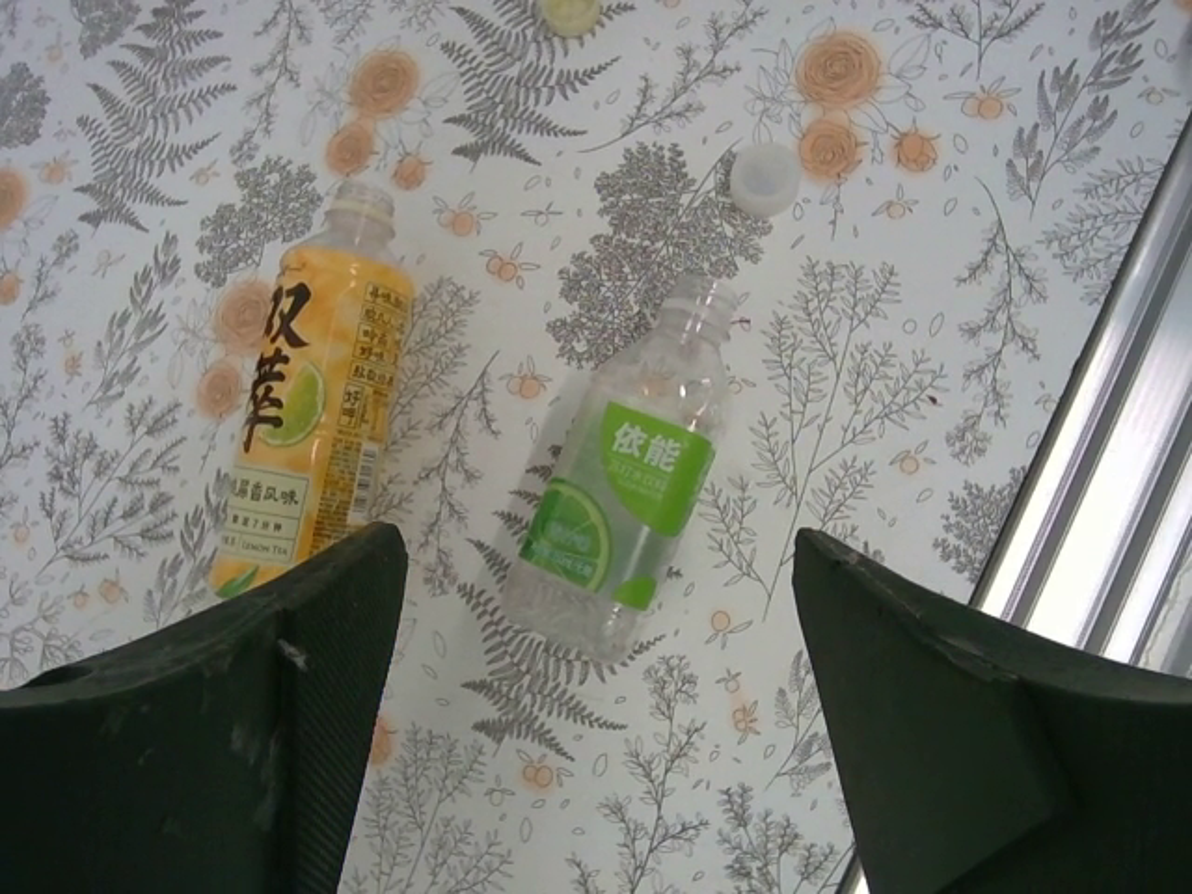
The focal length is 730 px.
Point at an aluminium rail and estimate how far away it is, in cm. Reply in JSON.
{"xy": [1118, 468], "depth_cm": 30.2}
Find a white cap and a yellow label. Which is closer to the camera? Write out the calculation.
White cap: pixel (758, 177), depth ≈ 34.9 cm
Yellow label: pixel (308, 438), depth ≈ 30.9 cm
Depths: 30.9 < 34.9
Answer: yellow label
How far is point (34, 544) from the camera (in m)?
0.40
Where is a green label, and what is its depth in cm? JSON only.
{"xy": [624, 492], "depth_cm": 28.2}
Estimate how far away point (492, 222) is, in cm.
37.2
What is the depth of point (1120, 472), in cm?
30.2
